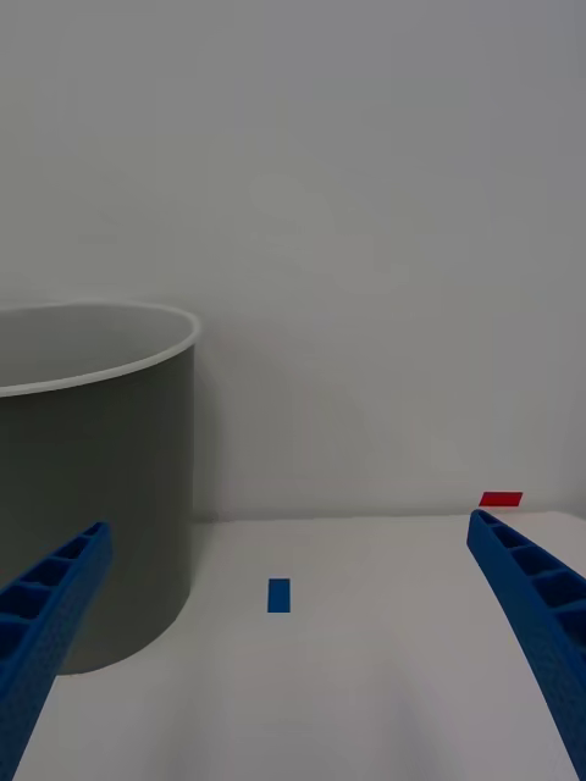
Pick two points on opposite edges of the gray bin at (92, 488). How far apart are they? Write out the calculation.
Real size ≈ 28.6 cm
Edge pixels: (100, 303), (100, 668)
Size in pixels = 668 − 303 = 365 px
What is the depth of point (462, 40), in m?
0.34
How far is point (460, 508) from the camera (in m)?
0.52
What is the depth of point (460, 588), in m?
0.42
